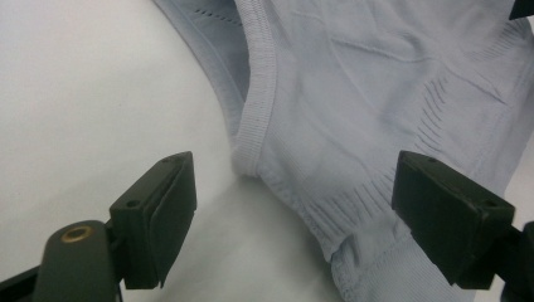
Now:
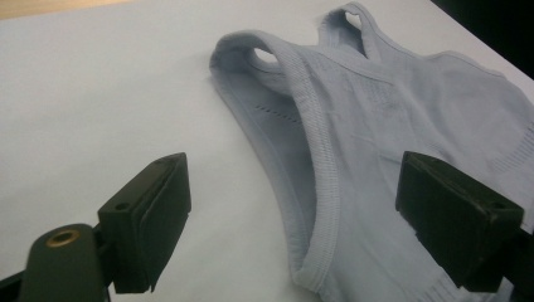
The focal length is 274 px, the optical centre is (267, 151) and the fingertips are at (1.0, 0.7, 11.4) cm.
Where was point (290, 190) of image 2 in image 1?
[234, 90]
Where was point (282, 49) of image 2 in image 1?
out of view
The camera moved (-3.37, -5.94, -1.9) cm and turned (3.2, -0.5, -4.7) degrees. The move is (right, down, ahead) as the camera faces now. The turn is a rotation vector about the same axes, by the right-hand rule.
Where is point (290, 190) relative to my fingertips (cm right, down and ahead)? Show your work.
Match in image 1: (234, 90)
Lens distortion: small
Without the rotation = (234, 90) rotated by (-3.2, 0.5, 4.7) degrees = (241, 104)
Shift in y = 104 − 190 = -86 px
Pixels from centre = 104 − 151 = -47 px
Depth = (focal length × move down − pixels from centre × move ahead) / shift = (274 × (-5.94) − (-47) × (-1.9)) / (-86) = (-1627.56 − 89.3) / (-86) = -1716.86 / (-86) = 20.0 cm
Right of the camera = (x − centre x) × depth / focal length = (290 − 267) × 20.0 / 274 = 1.7 cm
Down from the camera = (y − centre y) × depth / focal length = (190 − 151) × 20.0 / 274 = 2.8 cm
Offset = (right, down, depth) − fingertips = (1.7, 2.8, 20.0) − (1.0, 0.7, 11.4) = (0.7, 2.1, 8.6) cm
Between the fingers? no
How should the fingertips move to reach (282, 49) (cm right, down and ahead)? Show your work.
Match in image 1: out of view, so can't triangulate
Depth by eye ≈ 16.6 cm
Right of the camera = (x − centre x) × depth / focal length = (282 − 267) × 16.6 / 274 = 0.9 cm
Down from the camera = (y − centre y) × depth / focal length = (49 − 151) × 16.6 / 274 = -6.2 cm
Offset = (right, down, depth) − fingertips = (0.9, -6.2, 16.6) − (1.0, 0.7, 11.4) = (-0.1, -6.9, 5.2) cm
Between the fingers? no
